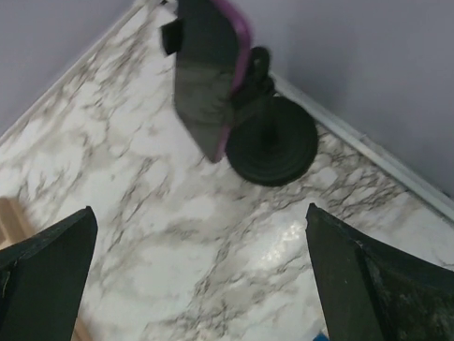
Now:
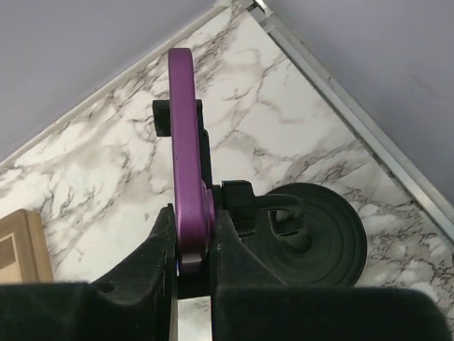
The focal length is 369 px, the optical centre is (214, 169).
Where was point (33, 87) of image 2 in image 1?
out of view
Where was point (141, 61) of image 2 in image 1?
[82, 58]
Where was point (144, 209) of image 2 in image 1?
[109, 171]
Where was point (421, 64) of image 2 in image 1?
[285, 11]
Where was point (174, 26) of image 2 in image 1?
[103, 27]
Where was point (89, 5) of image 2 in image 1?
[31, 15]
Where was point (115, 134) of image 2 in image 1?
[71, 121]
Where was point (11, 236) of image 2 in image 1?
out of view
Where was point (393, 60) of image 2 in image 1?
[269, 15]
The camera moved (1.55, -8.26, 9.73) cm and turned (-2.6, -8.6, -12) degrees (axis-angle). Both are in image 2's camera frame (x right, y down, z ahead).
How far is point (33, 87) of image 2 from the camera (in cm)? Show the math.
In image 1: out of view, so can't triangulate
Estimated depth ~ 41.8 cm
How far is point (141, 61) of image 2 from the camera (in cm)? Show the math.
In image 1: (82, 58)
Lens distortion: small
Without the rotation = (82, 58) rotated by (2.6, 8.6, 12) degrees = (166, 25)
Parallax in y = 25 - 61 = -36 px
Pixels from centre = 25 - 169 = -144 px
Depth = (focal length * move down - pixels from centre * move ahead) / parallax = (369 * (-8.26) - (-144) * 9.73) / (-36) = (-3047.94 - (-1401.12)) / (-36) = -1646.82 / (-36) = 45.7 cm
